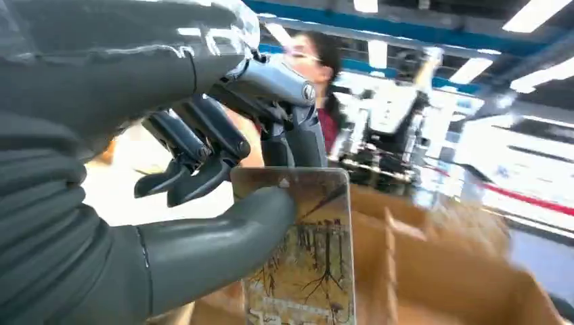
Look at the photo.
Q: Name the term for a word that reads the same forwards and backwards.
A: Palindrome
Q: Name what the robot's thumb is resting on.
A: A card with a picture of bare trees
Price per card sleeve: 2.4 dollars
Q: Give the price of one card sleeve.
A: 2.4 dollars
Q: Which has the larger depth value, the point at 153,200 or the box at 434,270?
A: Farther: the point at 153,200
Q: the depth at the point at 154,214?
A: Around 422 millimeters.
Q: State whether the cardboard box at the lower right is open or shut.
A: Open
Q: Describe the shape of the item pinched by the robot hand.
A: It is a flat rectangle with rounded corners.
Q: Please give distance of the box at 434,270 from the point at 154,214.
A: approx 367 millimeters
